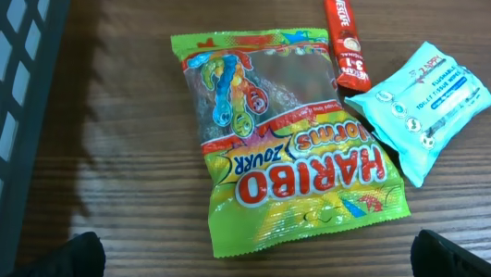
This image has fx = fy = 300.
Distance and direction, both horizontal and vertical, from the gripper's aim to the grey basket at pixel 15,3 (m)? 0.155 to the left, 0.068 up
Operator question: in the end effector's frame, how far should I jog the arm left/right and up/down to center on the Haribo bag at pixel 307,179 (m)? 0.031 to the right, 0.036 down
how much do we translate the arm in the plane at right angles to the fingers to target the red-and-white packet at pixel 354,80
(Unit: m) 0.082 to the right, 0.005 up
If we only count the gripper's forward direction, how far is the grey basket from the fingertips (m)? 0.137
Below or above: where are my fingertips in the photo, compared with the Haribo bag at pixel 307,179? below
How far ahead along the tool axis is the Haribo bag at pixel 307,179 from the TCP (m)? 0.094
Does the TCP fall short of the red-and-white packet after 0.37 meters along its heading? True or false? false
